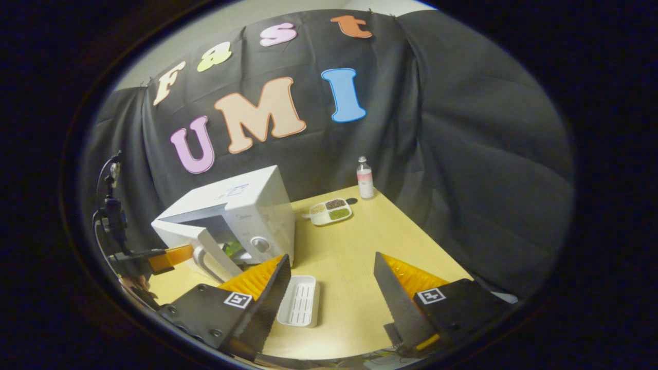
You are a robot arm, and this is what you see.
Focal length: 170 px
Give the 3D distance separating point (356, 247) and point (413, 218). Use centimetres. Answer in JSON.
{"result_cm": 64.2}
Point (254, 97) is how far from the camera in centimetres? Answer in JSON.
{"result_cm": 55.9}
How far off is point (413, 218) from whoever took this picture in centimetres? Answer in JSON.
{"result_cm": 91.2}
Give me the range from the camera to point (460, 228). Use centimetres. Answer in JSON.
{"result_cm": 64.4}
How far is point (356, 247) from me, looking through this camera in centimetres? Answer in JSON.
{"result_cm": 44.1}
